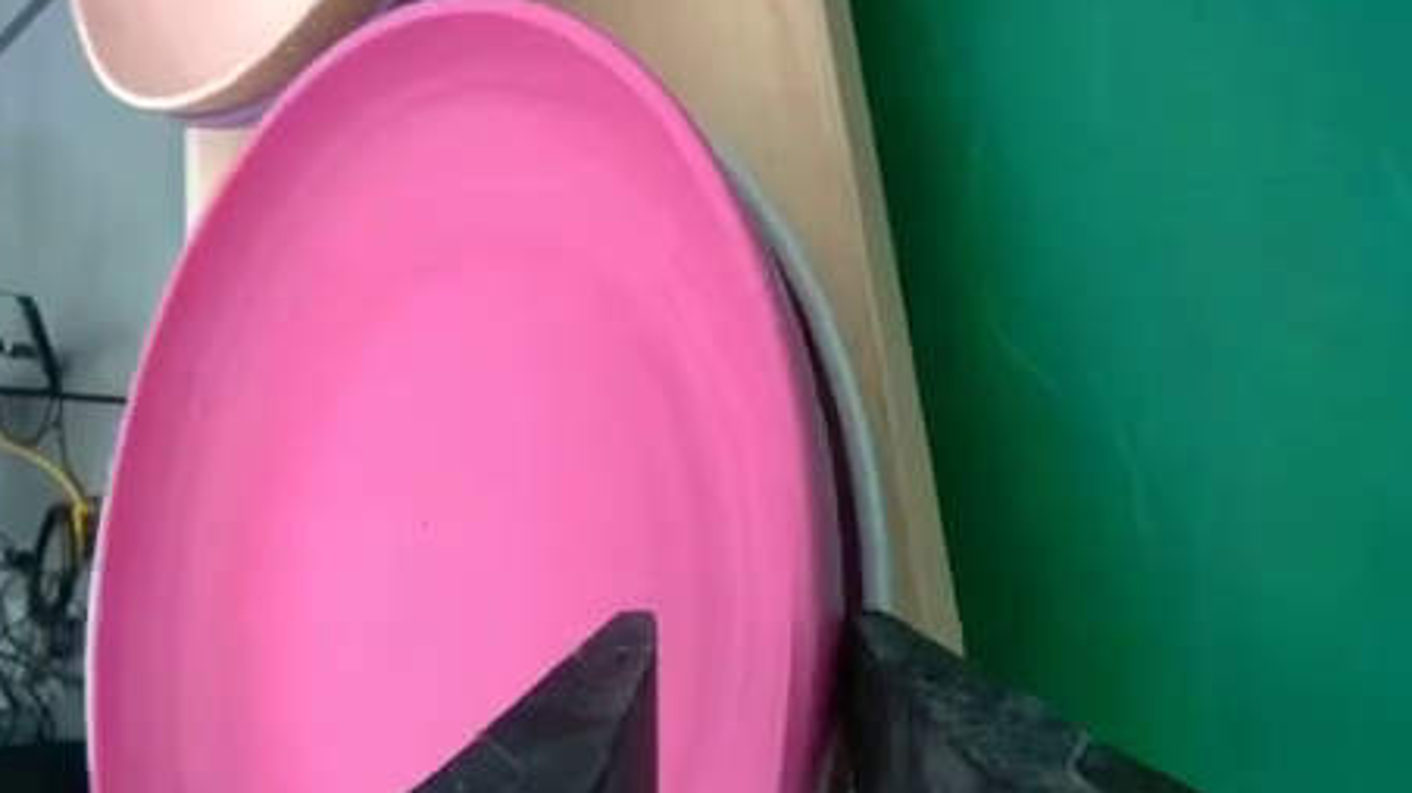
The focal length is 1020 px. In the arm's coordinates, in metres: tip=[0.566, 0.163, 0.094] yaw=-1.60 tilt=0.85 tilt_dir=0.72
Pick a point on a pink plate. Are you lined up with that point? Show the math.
Pink plate: pixel (470, 438)
Spot straight below the gripper: (765, 670)
Offset right in the picture ≈ -0.077 m
Offset up in the picture ≈ 0.045 m
Picture right, in the arm's axes = (cos(yaw), sin(yaw)) = (cos(-1.60), sin(-1.60)) = (-0.029, -1.000)
Picture up, in the arm's axes = (-sin(yaw), cos(yaw)) = (1.000, -0.029)
Move = offset right × picture right + offset up × picture up = -0.077 × (-0.029, -1.000) + 0.045 × (1.000, -0.029) = (0.047, 0.076) m
Goal = tip + move = (0.566, 0.163) + (0.047, 0.076) = (0.613, 0.239) m
Distance to move = √(0.047² + 0.076²) = 0.089 m
Lined up (within 0.02 m)? 0.089 ≥ 0.02, so no
